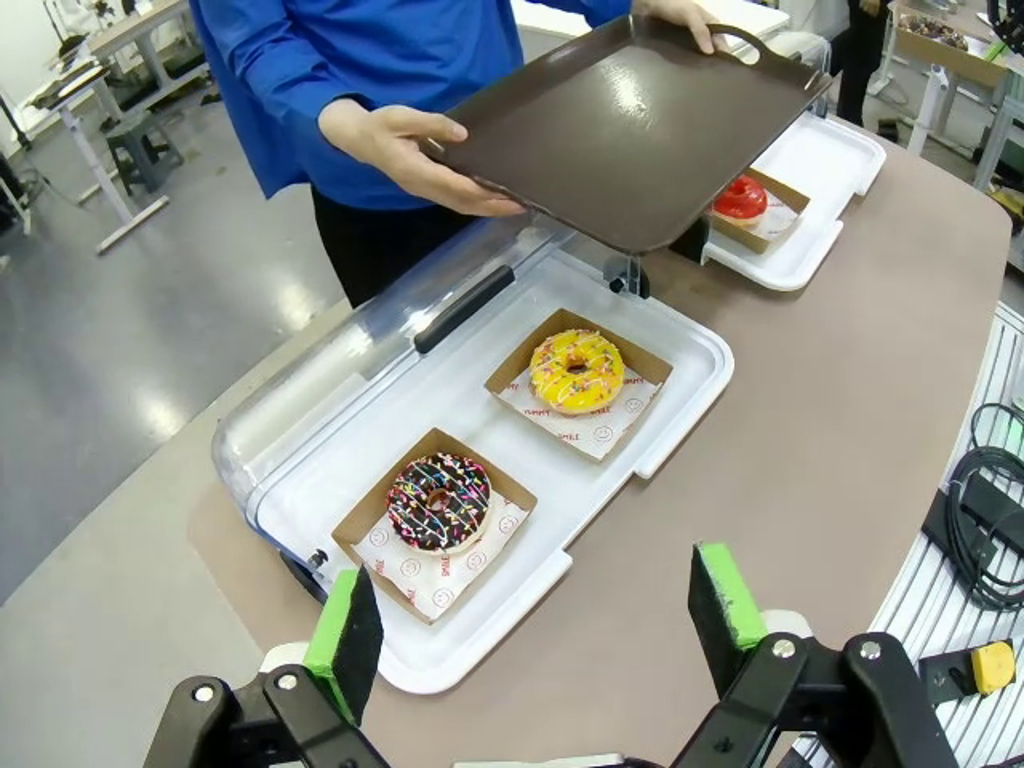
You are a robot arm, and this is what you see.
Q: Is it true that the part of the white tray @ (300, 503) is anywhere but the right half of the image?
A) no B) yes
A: B
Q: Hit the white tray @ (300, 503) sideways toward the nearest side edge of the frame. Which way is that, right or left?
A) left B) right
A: A
